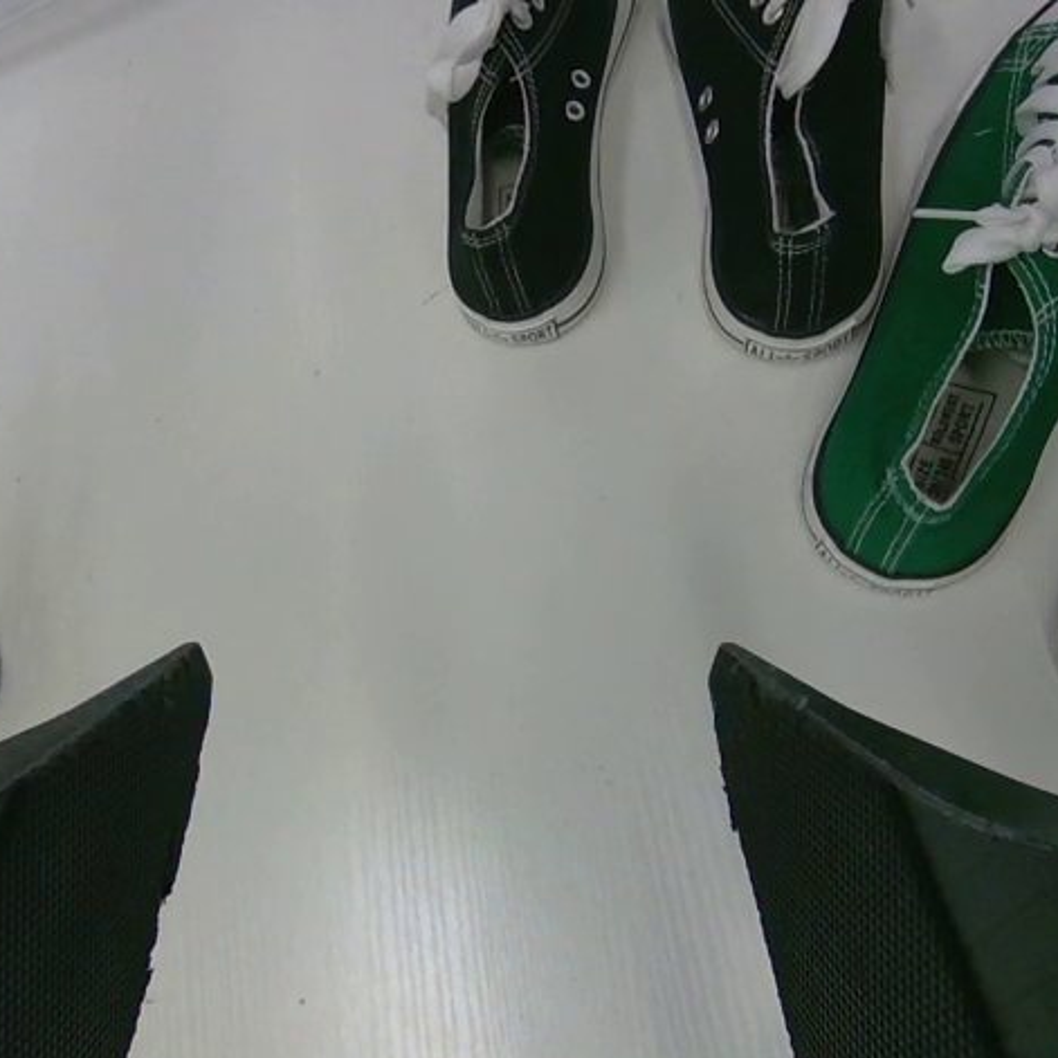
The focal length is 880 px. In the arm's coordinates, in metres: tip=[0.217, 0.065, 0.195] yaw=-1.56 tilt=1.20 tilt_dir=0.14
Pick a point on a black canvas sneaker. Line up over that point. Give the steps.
Black canvas sneaker: at (522, 66)
Going straight down, the gripper lands at: (618, 748)
Error right in the image ≈ -0.009 m
Error up in the image ≈ 0.247 m
Image right, in the arm's axes = (cos(yaw), sin(yaw)) = (cos(-1.56), sin(-1.56)) = (0.011, -1.000)
Image up, in the arm's axes = (-sin(yaw), cos(yaw)) = (1.000, 0.011)
Move = error right × image right + error up × image up = -0.009 × (0.011, -1.000) + 0.247 × (1.000, 0.011) = (0.247, 0.012) m
New position = tip + move = (0.217, 0.065) + (0.247, 0.012) = (0.464, 0.077) m
Distance to move = √(0.247² + 0.012²) = 0.247 m
Lined up before the move (within 0.02 m)? 0.247 ≥ 0.02, so no
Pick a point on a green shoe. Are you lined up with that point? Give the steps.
Green shoe: at (1050, 212)
Going straight down, the gripper lands at: (618, 748)
Error right in the image ≈ 0.140 m
Error up in the image ≈ 0.131 m
Image right, in the arm's axes = (cos(yaw), sin(yaw)) = (cos(-1.56), sin(-1.56)) = (0.011, -1.000)
Image up, in the arm's axes = (-sin(yaw), cos(yaw)) = (1.000, 0.011)
Move = error right × image right + error up × image up = 0.140 × (0.011, -1.000) + 0.131 × (1.000, 0.011) = (0.133, -0.139) m
New position = tip + move = (0.217, 0.065) + (0.133, -0.139) = (0.350, -0.074) m
Distance to move = √(0.133² + (-0.139)²) = 0.192 m
Lined up (within 0.02 m)? 0.192 ≥ 0.02, so no
